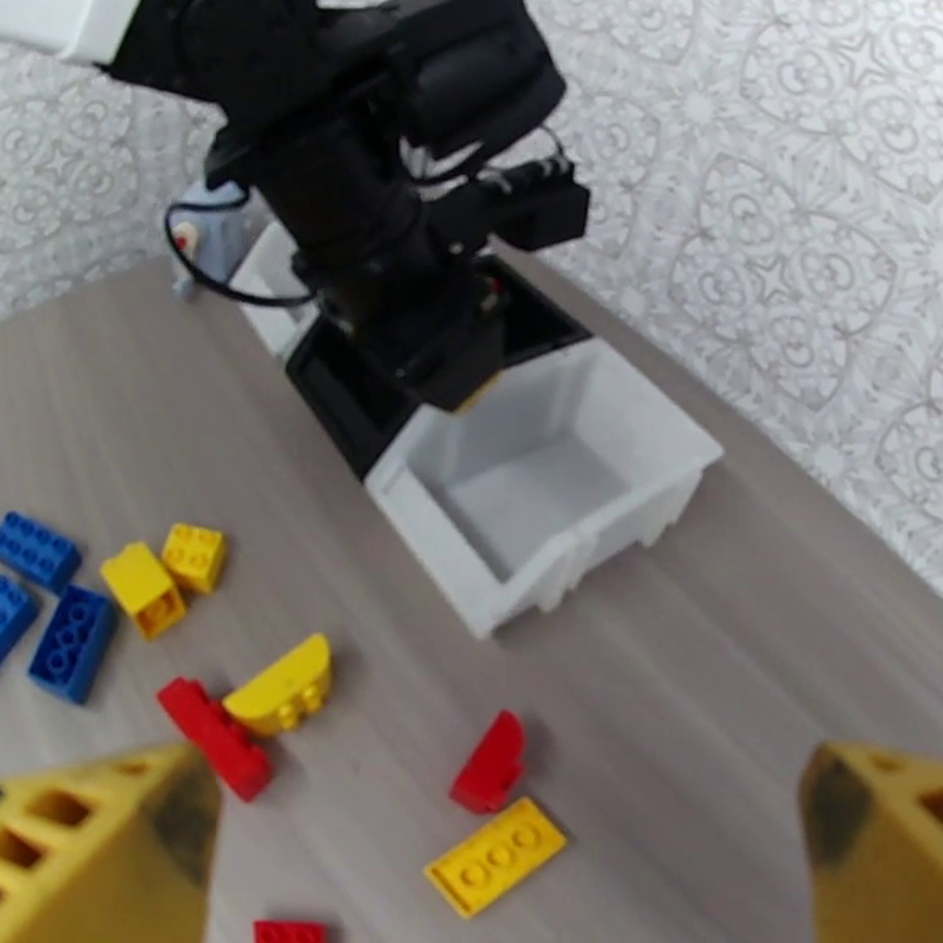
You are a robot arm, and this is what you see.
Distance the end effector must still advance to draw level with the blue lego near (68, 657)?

~15.0 cm

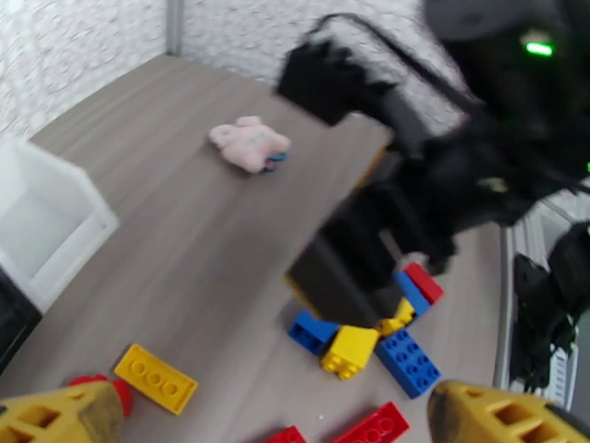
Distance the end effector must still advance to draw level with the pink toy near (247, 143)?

~35.8 cm

